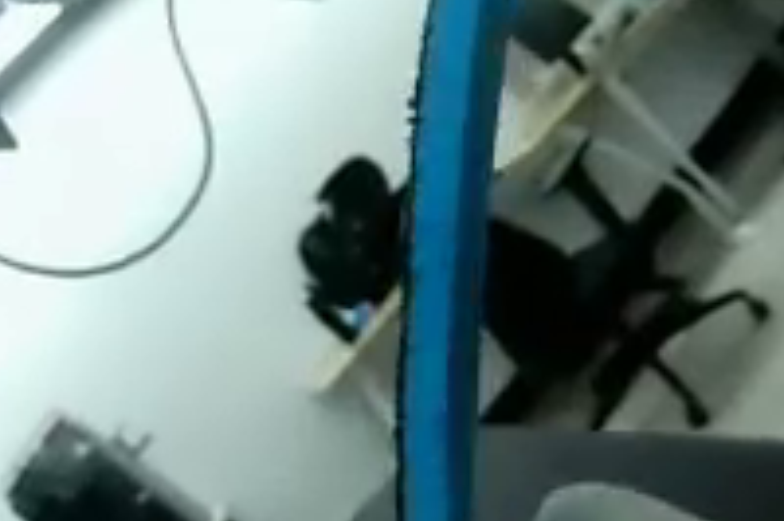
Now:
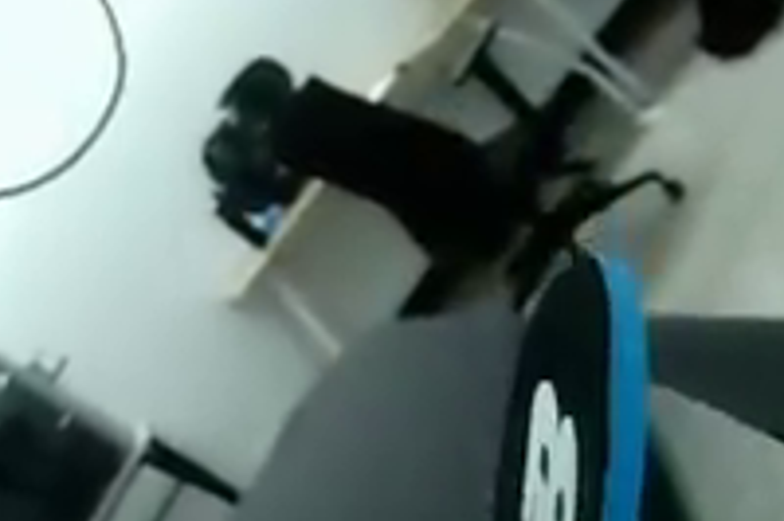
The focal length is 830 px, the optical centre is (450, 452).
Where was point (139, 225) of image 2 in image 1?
[226, 311]
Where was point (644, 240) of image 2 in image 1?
[729, 361]
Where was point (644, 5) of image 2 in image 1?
[738, 122]
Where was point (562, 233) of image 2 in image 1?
[647, 349]
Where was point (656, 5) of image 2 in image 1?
[750, 122]
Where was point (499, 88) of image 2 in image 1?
[592, 201]
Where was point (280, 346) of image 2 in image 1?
[361, 442]
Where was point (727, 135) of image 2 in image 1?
out of view
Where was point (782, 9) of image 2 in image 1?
out of view
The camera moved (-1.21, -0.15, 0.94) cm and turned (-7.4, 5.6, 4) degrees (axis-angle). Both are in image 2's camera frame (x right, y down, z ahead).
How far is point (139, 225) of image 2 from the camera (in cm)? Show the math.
In image 1: (226, 311)
Lens distortion: too large to triangulate
Depth: about 279.8 cm
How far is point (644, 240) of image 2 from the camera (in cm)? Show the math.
In image 1: (729, 361)
Lens distortion: too large to triangulate
Depth: about 217.5 cm
